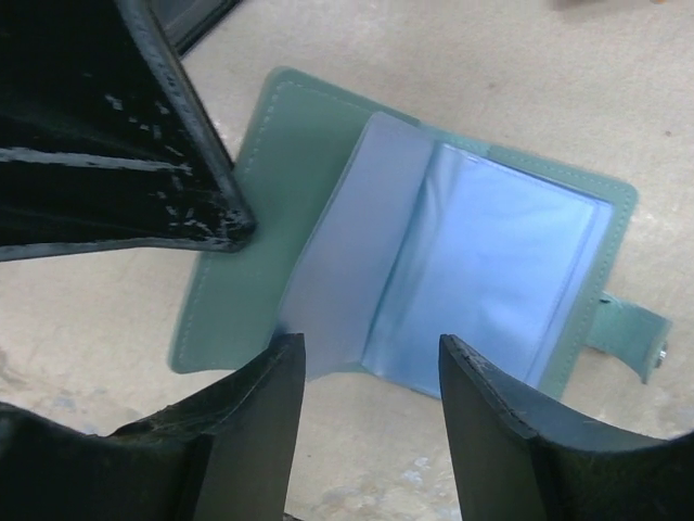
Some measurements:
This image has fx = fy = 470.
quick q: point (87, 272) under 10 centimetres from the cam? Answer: no
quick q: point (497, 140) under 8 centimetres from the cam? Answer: no
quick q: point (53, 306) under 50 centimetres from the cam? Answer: yes
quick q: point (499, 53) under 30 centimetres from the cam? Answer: yes
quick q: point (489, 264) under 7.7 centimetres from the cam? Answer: no
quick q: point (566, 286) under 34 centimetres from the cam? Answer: yes
